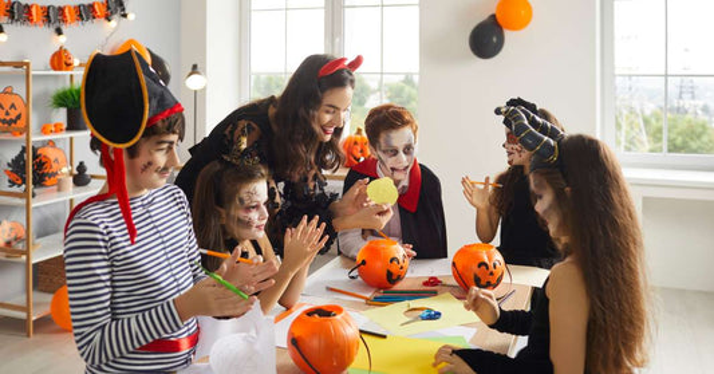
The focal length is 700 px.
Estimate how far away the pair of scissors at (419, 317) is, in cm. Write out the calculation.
Edges: (400, 323), (441, 317)
Real size across the view ≈ 11.3 cm
Size in the image = sqrt((441 - 400)^2 + (323 - 317)^2) = 41 px
Distance = focal length * real size / size in the image = 700 * 11.3 / 41 = 192.9 cm
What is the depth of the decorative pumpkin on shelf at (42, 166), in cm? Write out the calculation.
Edges: (5, 164), (67, 164)
Real size across the view ≈ 32.9 cm
Size in the image = 67 - 5 = 62 px
Distance = focal length * real size / size in the image = 700 * 32.9 / 62 = 371.5 cm
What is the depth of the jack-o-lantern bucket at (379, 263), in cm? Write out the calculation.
Edges: (356, 261), (409, 261)
Real size across the view ≈ 16.4 cm
Size in the image = 409 - 356 = 53 px
Distance = focal length * real size / size in the image = 700 * 16.4 / 53 = 216.6 cm
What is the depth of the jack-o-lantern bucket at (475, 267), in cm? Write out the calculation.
Edges: (451, 267), (507, 267)
Real size across the view ≈ 17.0 cm
Size in the image = 507 - 451 = 56 px
Distance = focal length * real size / size in the image = 700 * 17.0 / 56 = 212.5 cm
